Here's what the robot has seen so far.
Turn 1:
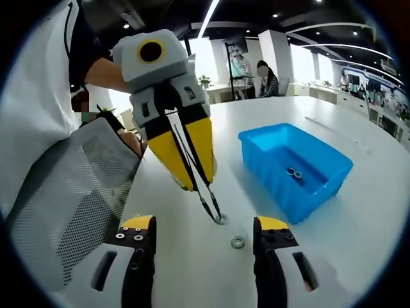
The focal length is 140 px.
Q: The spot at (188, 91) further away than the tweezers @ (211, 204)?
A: no
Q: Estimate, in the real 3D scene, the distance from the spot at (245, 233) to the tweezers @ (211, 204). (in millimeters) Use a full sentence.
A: Measured point to point, the spot at (245, 233) and the tweezers @ (211, 204) are 61 mm apart.
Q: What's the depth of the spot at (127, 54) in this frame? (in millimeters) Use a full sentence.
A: The camera's distance to the spot at (127, 54) comes out to 94 mm.
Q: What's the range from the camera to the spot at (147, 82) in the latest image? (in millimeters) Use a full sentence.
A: The spot at (147, 82) in the latest image is at a depth of 127 mm.
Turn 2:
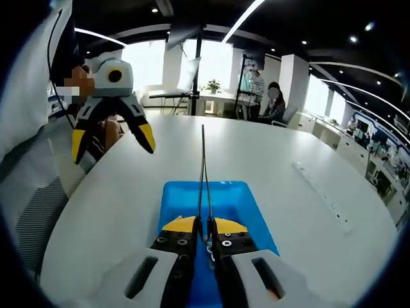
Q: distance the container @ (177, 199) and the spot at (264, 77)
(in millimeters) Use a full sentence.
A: The spot at (264, 77) lies at a distance from the container @ (177, 199) of about 4617 mm.
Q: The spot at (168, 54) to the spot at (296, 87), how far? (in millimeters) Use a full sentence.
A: The spot at (168, 54) and the spot at (296, 87) sit about 4004 mm from each other.
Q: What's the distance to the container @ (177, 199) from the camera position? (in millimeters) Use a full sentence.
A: Looking through the camera, the container @ (177, 199) is about 191 mm away.
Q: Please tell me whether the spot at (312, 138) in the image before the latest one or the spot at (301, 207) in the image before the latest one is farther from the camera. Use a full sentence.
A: Seen from the camera, of the spot at (312, 138) in the image before the latest one and the spot at (301, 207) in the image before the latest one the further one is the spot at (312, 138) in the image before the latest one.
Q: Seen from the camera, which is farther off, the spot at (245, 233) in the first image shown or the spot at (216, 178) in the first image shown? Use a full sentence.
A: Given the spot at (245, 233) in the first image shown and the spot at (216, 178) in the first image shown, the farther one from the lens is the spot at (216, 178) in the first image shown.
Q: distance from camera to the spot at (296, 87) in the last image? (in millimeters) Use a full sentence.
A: Looking through the camera, the spot at (296, 87) in the last image is about 2949 mm away.
